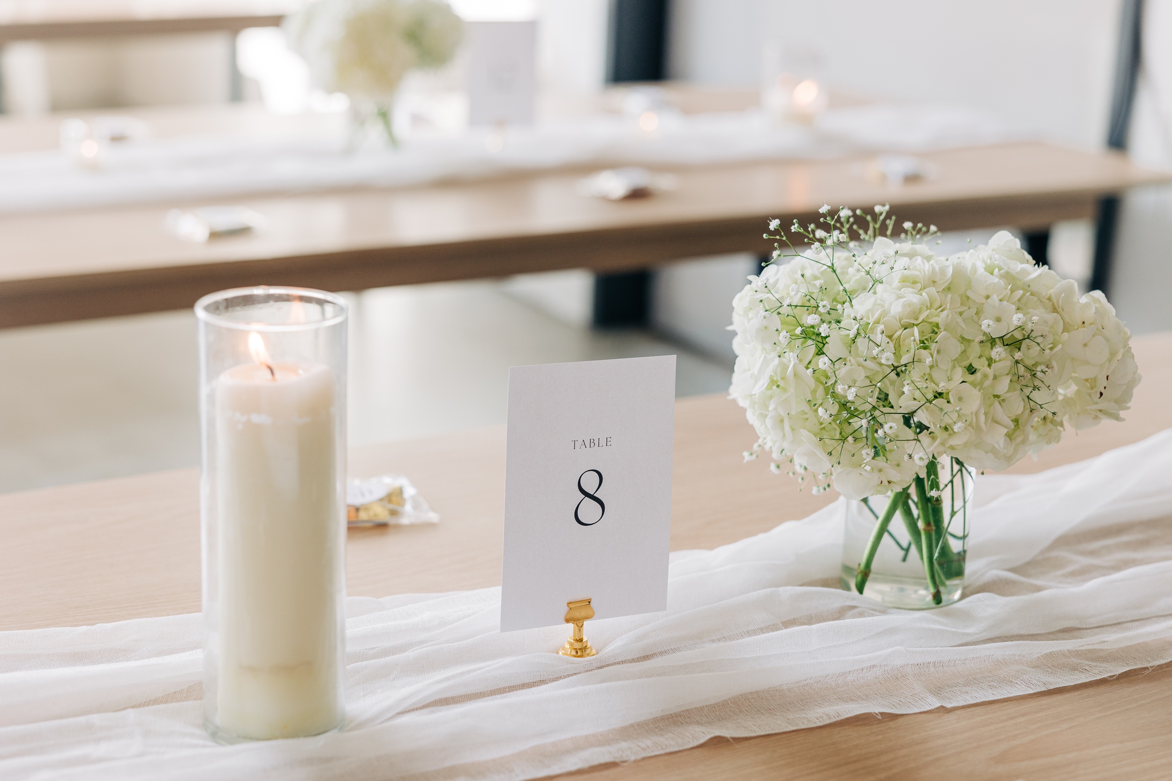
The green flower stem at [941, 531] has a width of 0.3 in.
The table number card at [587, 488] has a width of 3.7 in.
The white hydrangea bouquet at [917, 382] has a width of 8.9 in.
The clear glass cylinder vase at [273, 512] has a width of 2.8 in.
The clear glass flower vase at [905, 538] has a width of 3.4 in.
